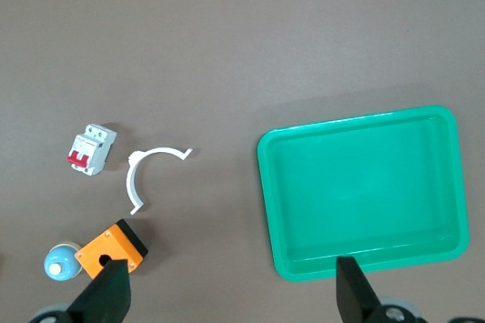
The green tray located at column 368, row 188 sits 61.6 cm from the camera.
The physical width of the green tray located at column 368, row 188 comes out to 33.3 cm.
